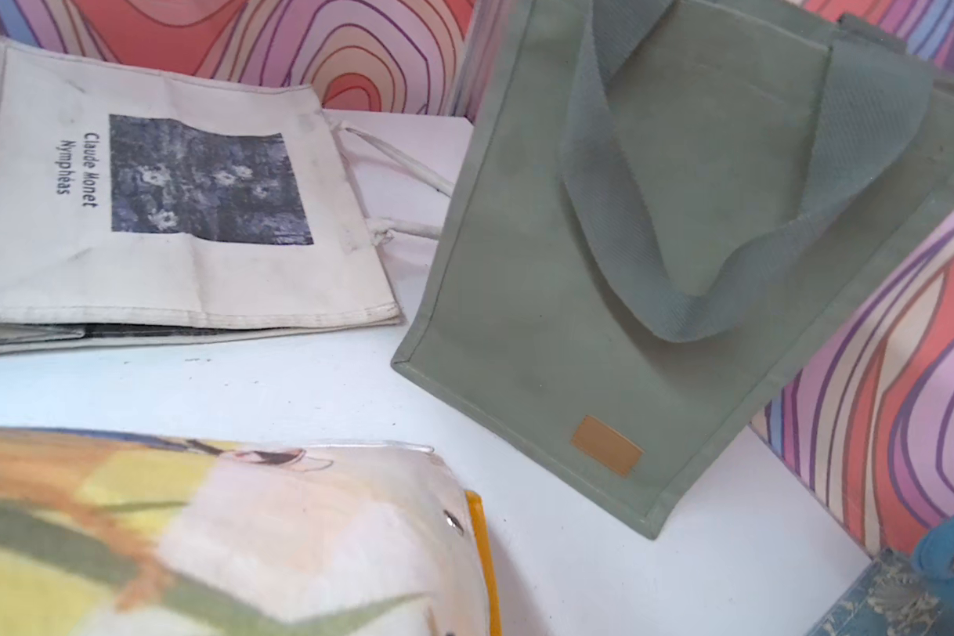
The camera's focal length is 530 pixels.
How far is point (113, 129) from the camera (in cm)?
49.4
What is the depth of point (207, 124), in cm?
54.4
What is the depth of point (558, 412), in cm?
41.9
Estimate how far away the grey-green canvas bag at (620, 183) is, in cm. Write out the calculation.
Physical size ≈ 25.1 cm
Opposite edges: (486, 94), (835, 327)
Apparent size = sqrt((835 - 486)^2 + (327 - 94)^2) = 420 px
Distance = focal length * physical size / apparent size = 530 * 25.1 / 420 = 31.7 cm
